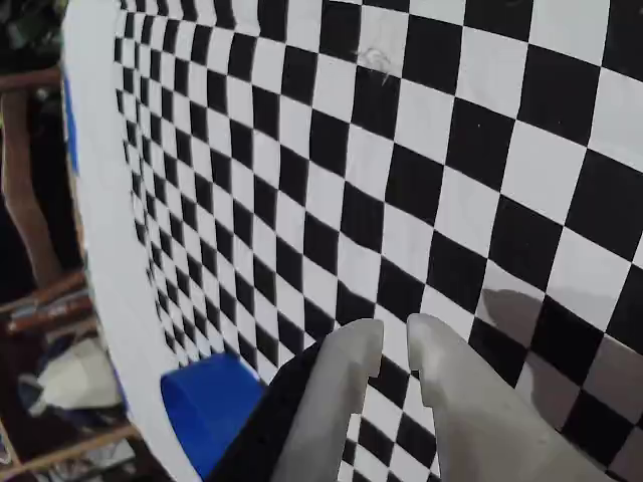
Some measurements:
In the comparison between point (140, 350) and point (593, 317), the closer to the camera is point (593, 317).
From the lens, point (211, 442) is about 13.9 in away.
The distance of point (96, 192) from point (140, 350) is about 6.5 in.
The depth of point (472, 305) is 6.2 in.
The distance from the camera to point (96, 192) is 18.9 in.
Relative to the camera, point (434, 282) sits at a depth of 6.6 in.
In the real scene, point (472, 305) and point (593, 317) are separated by 1.6 in, point to point.
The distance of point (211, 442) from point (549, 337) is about 11.4 in.
